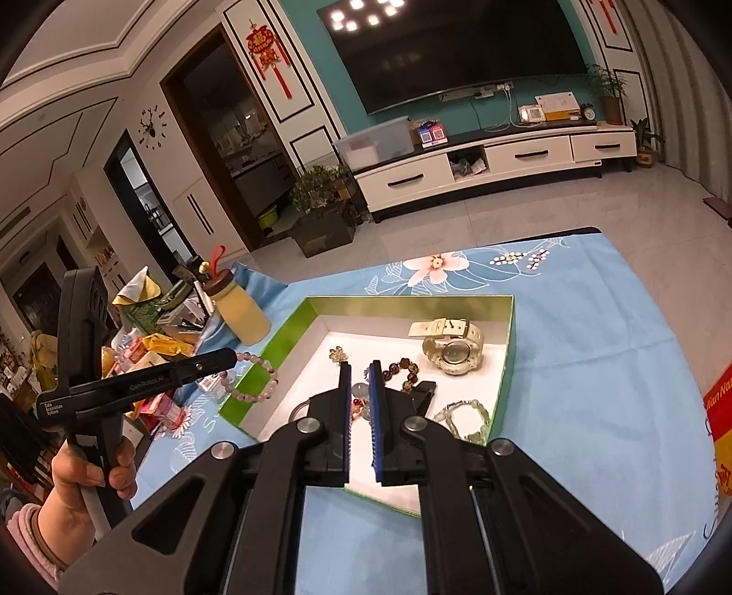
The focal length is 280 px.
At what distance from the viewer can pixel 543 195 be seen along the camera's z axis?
4.441 feet

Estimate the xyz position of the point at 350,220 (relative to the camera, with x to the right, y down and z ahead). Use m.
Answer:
(-0.079, -0.515, 1.844)

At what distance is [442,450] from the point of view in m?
0.067

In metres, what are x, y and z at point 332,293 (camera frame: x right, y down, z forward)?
(-0.053, -0.008, 0.514)

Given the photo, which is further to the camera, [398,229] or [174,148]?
[174,148]

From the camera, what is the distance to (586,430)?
0.167 metres

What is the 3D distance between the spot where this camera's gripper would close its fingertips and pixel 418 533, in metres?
0.169

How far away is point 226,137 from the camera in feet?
10.956

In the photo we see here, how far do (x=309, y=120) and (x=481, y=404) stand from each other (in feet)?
6.929

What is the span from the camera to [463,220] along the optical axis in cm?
146.6

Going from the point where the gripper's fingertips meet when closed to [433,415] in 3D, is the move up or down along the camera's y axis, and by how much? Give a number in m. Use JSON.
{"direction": "down", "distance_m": 0.080}

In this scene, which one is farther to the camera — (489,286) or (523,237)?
(523,237)

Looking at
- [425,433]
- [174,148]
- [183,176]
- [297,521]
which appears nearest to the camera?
[297,521]

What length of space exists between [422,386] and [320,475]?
0.231m

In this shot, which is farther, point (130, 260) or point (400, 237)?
point (130, 260)

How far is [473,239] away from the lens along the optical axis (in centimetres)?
128.9

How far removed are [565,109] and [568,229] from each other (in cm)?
104.2

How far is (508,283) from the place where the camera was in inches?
13.95

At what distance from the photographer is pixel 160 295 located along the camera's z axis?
2.067 feet

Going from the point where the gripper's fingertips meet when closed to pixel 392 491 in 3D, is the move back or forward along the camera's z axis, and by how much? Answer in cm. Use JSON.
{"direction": "forward", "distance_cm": 7.8}

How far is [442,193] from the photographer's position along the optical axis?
5.506 feet

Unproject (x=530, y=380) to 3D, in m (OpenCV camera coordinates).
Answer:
(0.167, 0.083, 0.236)

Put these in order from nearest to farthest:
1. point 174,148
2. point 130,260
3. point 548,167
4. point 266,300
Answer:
1. point 266,300
2. point 548,167
3. point 174,148
4. point 130,260

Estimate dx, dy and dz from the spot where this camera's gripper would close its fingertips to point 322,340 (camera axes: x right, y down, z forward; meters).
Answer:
(-0.060, 0.027, 0.286)

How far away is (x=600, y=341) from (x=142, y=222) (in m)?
4.426

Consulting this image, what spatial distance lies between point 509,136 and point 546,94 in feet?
1.901

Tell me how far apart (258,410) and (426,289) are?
294mm
